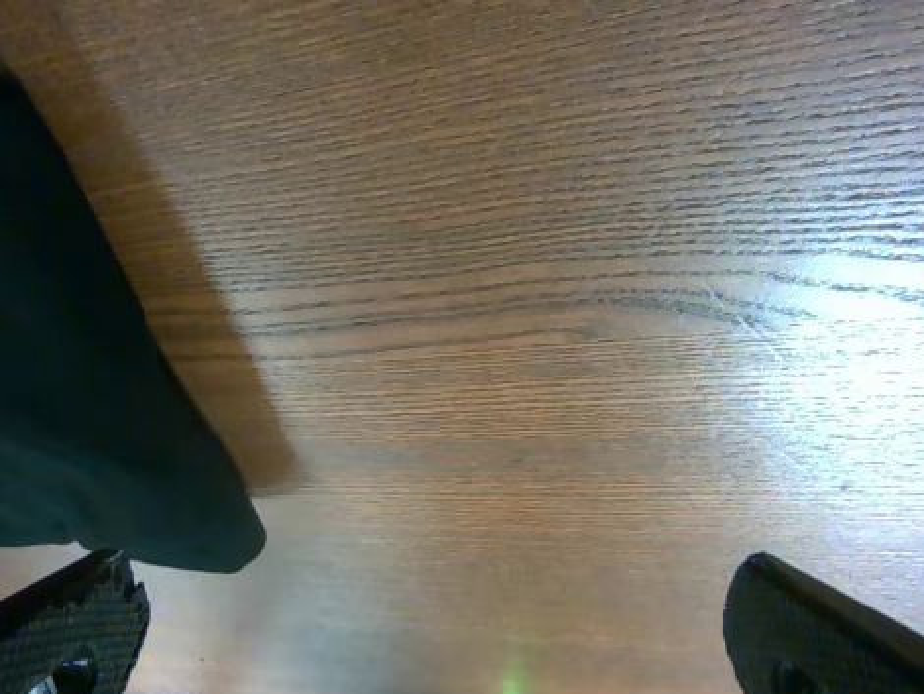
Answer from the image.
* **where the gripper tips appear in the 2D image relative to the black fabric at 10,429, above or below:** Below
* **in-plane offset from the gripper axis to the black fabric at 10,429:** Left by 15 cm and down by 5 cm
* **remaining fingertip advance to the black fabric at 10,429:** 12 cm
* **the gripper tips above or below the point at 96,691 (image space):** Above
